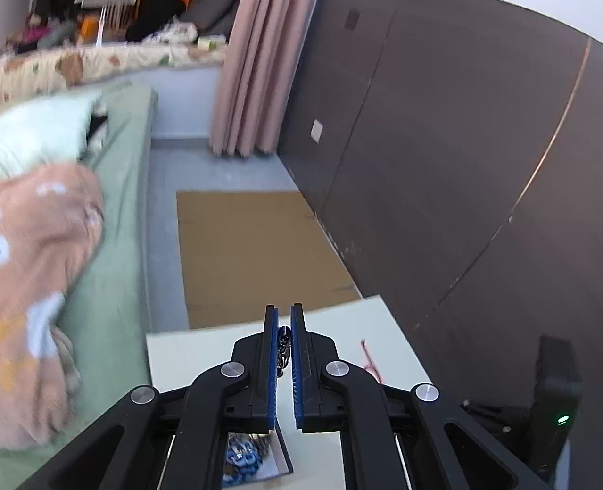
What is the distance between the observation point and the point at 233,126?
1.54 meters

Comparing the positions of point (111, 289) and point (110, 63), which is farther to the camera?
point (110, 63)

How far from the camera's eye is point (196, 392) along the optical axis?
0.217ft

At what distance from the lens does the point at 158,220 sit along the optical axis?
1181 mm

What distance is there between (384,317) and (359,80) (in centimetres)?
101.1

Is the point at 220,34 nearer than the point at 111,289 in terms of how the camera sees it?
No

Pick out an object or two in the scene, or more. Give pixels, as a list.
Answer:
- chain (283, 352)

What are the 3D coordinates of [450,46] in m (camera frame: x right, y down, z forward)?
(0.487, -0.617, 0.669)

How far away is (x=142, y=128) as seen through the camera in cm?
86.4

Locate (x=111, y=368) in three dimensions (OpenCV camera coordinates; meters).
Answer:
(-0.274, 0.184, 0.330)

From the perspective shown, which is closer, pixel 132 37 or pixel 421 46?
pixel 421 46

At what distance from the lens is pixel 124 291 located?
1.428 ft

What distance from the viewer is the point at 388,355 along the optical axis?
1.595ft

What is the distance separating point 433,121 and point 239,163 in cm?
121.9

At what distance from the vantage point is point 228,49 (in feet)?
4.08

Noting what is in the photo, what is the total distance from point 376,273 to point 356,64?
90.7 cm

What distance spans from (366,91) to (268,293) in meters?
0.91

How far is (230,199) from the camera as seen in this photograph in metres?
1.43
